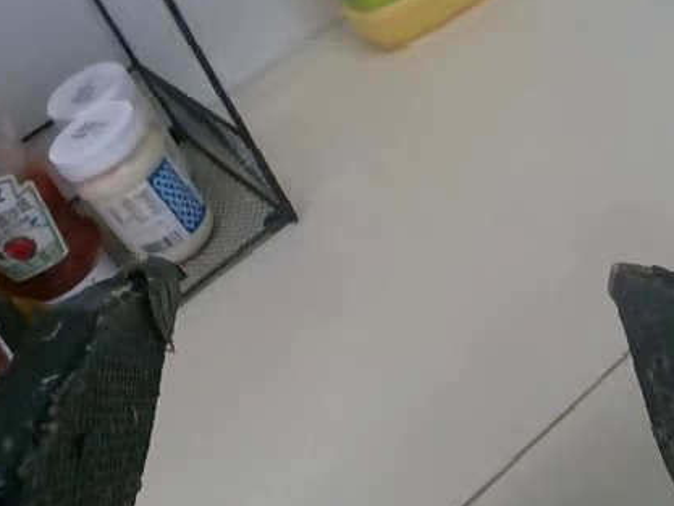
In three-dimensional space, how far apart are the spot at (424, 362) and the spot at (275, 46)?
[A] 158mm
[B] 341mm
[B] 341mm
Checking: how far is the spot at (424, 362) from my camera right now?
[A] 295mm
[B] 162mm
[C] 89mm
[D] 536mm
[A] 295mm
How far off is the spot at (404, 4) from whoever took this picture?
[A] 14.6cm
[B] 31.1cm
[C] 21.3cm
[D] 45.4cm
[D] 45.4cm
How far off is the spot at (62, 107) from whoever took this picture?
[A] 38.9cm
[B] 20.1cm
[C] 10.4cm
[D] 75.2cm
[A] 38.9cm
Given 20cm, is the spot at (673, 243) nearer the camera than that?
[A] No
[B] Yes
[A] No
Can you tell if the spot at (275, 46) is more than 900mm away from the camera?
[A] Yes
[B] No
[B] No
